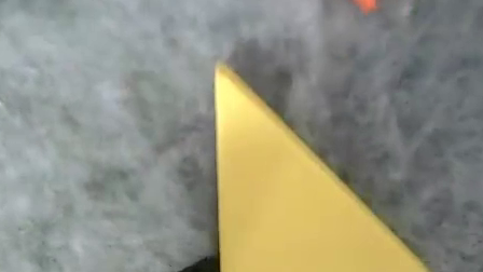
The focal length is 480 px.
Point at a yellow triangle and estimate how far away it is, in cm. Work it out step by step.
Location: (315, 271)
Edge pixels: (220, 246), (400, 241)
Size in the image = √((400 − 220)² + (246 − 241)²) = 180 px
True size ≈ 4.1 cm
Distance from the camera = focal length × true size / size in the image = 480 × 4.1 / 180 = 10.9 cm
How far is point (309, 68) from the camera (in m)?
0.099
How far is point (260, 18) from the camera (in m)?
0.095
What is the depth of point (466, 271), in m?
0.120
